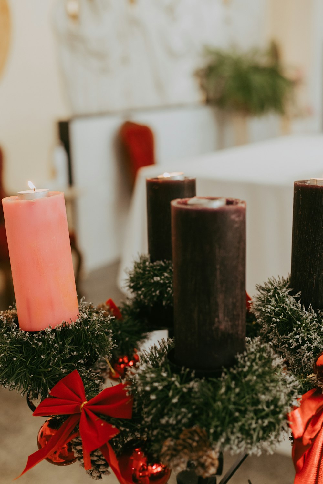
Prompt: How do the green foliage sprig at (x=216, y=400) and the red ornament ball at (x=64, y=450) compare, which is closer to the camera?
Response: Going with the green foliage sprig.

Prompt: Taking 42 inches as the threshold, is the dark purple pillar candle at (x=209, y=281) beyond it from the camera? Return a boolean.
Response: False

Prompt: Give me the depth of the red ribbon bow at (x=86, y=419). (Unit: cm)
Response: Approximately 79.3 centimeters.

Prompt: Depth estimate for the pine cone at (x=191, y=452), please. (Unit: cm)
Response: 69.1 centimeters, roughly.

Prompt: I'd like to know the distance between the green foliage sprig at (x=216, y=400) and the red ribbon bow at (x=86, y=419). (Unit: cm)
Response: The distance is about 16.3 centimeters.

